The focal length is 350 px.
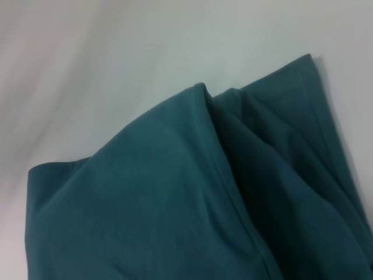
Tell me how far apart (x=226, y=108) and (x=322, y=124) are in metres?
0.069

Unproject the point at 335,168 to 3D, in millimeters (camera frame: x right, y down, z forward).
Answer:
(94, 17, 231)

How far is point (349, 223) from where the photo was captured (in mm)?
214

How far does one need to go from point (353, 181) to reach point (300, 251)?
2.20 inches

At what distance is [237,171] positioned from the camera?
0.249 m

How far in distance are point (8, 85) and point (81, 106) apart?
0.720ft

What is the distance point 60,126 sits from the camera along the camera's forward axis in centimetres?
43.6

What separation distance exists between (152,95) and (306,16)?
0.160 metres

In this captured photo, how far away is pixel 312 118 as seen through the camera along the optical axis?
0.249 metres

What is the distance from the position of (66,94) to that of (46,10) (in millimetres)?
222

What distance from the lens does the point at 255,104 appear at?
0.268 metres

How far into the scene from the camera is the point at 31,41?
1.901 ft

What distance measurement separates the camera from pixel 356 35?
0.838 ft

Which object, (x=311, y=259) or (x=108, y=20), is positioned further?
(x=108, y=20)

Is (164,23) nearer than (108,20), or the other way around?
(164,23)

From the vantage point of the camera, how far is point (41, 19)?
0.588 m

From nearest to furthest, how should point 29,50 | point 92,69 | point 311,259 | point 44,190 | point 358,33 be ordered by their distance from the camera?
point 311,259 → point 358,33 → point 44,190 → point 92,69 → point 29,50

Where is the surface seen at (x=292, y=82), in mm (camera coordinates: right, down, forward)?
(76, -44, 265)

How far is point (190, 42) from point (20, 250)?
0.290m

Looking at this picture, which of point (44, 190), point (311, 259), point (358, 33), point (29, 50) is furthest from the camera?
point (29, 50)

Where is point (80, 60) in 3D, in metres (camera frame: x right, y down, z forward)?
(-0.144, -0.106, 0.467)

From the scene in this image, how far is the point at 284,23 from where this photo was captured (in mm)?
297
